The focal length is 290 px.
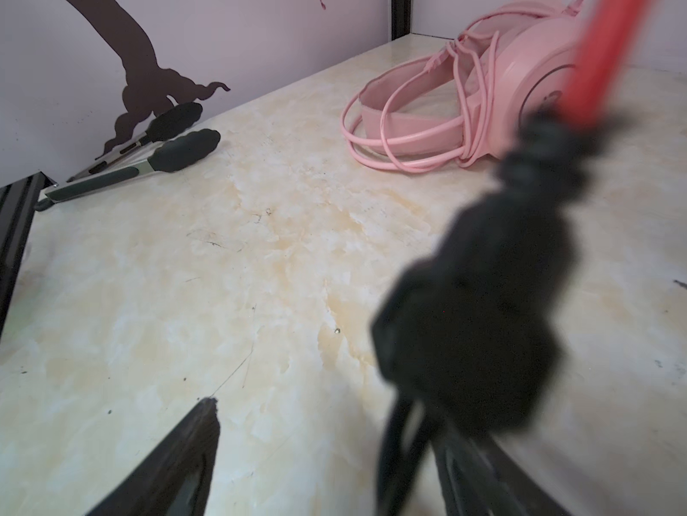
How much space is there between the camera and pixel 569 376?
0.534 feet

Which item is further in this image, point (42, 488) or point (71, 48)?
point (71, 48)

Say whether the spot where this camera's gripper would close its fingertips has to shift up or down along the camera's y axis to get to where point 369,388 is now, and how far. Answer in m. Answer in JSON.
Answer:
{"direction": "down", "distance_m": 0.023}

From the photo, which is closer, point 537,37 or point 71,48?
point 537,37

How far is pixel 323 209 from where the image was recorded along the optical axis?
0.27m

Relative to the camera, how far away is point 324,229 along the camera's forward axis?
0.26 m

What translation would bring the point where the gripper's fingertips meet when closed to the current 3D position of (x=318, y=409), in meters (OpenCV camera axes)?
(-0.006, 0.033, 0.069)

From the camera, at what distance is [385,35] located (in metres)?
0.63

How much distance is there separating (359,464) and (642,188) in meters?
0.28

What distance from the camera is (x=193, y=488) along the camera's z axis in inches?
3.12

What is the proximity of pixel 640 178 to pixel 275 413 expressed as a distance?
1.053 ft

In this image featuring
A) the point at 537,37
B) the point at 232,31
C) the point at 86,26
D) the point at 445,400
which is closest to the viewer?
the point at 445,400

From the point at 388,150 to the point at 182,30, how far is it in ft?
1.39

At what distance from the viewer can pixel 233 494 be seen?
0.14 m

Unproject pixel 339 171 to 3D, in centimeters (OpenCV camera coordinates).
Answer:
(-0.5, -8.8, 30.9)

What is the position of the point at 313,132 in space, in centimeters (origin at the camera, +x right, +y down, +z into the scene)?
(-4.1, -15.5, 37.2)

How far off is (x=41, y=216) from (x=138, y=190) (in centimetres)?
12.6

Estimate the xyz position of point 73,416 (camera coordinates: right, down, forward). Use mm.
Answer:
(-173, 94, 176)

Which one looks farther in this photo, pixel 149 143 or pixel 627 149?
pixel 149 143

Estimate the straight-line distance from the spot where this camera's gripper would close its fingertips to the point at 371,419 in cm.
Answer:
7.5

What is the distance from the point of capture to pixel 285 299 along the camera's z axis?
8.38 inches

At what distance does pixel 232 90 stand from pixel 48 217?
0.35m

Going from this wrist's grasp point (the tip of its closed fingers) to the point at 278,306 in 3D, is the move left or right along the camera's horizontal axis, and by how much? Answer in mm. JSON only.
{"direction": "left", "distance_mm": 41}

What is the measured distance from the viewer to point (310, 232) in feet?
0.84

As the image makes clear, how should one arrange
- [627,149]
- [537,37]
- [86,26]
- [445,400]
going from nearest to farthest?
[445,400] < [537,37] < [627,149] < [86,26]

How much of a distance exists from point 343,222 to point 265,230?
0.238 ft

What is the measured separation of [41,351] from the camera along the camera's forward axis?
8.22 inches
